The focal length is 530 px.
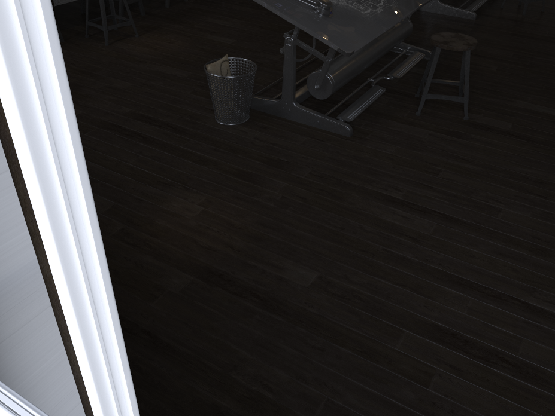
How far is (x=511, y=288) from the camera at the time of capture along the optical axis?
237cm

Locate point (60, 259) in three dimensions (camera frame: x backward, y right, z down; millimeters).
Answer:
(-308, -124, 29)

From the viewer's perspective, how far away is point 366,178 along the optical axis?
10.1ft

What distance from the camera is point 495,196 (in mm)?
2955

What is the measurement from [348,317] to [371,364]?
0.78ft

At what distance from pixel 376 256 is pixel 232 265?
69 centimetres

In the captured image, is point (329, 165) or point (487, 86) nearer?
point (329, 165)

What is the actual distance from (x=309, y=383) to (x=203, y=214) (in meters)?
1.13

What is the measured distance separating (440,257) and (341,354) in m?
0.78

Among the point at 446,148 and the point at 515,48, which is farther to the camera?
the point at 515,48

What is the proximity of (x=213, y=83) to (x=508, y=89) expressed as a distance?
2389 millimetres

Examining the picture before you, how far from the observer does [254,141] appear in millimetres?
3417

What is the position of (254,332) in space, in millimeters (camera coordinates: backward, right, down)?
(-2154, -91, 499)

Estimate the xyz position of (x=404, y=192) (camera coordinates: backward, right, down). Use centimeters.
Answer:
(-297, 72, -9)

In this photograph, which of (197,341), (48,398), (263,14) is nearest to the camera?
(48,398)

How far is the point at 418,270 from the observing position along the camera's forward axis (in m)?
2.46

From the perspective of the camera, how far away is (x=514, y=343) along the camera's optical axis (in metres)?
2.13

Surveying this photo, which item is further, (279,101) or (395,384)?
(279,101)

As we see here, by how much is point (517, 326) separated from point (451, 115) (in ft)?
6.51

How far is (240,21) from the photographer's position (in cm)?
549

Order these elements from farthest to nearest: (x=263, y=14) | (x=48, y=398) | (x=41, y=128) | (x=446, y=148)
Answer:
(x=263, y=14) > (x=446, y=148) > (x=48, y=398) > (x=41, y=128)

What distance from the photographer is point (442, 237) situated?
2.66 m

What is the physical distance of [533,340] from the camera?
2140mm
